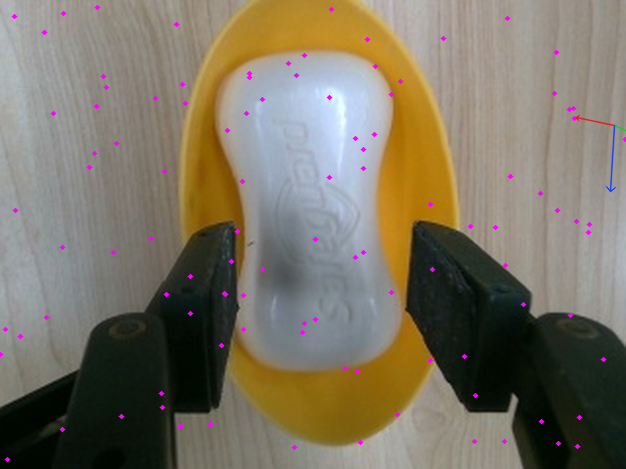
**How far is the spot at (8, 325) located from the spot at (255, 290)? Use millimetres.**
124 mm

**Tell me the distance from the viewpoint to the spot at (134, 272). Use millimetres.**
167 mm

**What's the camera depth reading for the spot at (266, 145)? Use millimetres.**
101 mm

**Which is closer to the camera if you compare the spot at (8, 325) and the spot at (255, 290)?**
The spot at (255, 290)

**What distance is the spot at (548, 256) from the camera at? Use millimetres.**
182 mm

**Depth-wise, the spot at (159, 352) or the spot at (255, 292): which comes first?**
The spot at (159, 352)

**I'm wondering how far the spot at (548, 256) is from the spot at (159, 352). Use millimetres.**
171 mm

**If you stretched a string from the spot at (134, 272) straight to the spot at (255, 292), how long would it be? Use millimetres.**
82 mm

